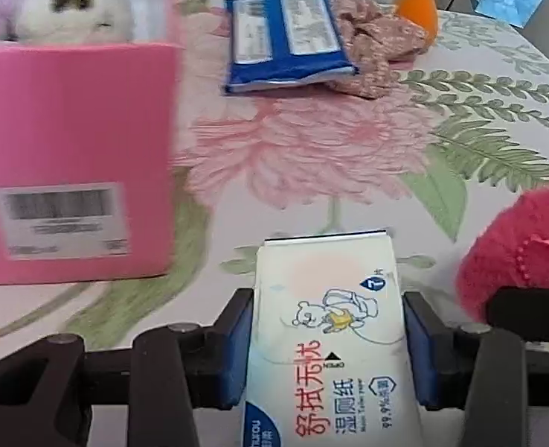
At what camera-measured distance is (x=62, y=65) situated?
0.153 meters

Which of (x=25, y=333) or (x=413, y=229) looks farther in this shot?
(x=413, y=229)

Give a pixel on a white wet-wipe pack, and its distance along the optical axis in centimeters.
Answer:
(332, 354), 13.4 centimeters

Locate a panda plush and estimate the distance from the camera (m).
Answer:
[73,8], 0.279 m

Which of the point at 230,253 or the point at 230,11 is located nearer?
the point at 230,253

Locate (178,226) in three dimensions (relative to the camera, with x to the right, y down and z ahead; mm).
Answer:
(-46, 1, 261)

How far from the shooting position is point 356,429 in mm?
119

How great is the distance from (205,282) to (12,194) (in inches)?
3.59

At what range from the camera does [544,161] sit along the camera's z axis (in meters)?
0.340

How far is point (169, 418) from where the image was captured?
0.075 m

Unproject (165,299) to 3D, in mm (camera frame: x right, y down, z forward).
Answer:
(-46, 32, 229)

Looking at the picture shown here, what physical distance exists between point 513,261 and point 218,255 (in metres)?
0.128

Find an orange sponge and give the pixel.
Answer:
(418, 4)

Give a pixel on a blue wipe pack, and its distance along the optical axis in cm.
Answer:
[285, 37], 36.0 cm

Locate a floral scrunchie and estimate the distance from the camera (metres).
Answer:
(376,50), 0.370 metres

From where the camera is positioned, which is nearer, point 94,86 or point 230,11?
point 94,86

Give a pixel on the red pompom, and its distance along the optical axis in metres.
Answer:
[541,262], 0.181 metres

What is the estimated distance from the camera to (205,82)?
0.353 meters

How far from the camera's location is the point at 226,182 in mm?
287

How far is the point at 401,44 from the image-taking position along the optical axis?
0.391m

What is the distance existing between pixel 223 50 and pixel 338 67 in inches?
3.81

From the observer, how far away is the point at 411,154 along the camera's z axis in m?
0.327

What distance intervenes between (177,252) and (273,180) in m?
0.071
